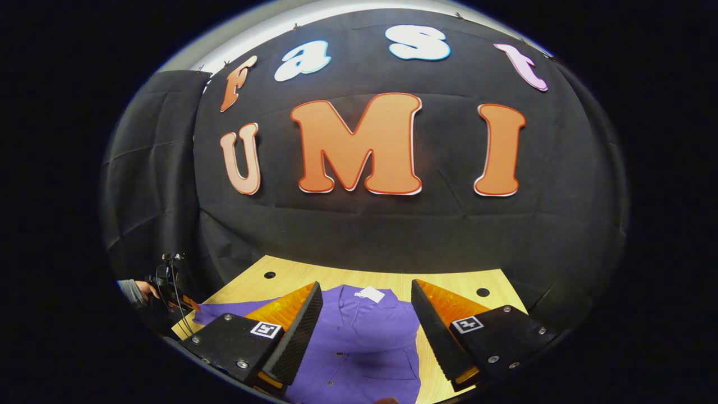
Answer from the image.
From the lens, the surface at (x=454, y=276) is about 59.7 centimeters away.
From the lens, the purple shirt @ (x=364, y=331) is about 38.2 centimeters away.
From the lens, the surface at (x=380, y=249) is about 60.7 centimeters away.
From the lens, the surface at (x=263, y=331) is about 6.1 centimeters away.
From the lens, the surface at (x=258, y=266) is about 71.5 centimeters away.
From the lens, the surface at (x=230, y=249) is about 80.5 centimeters away.
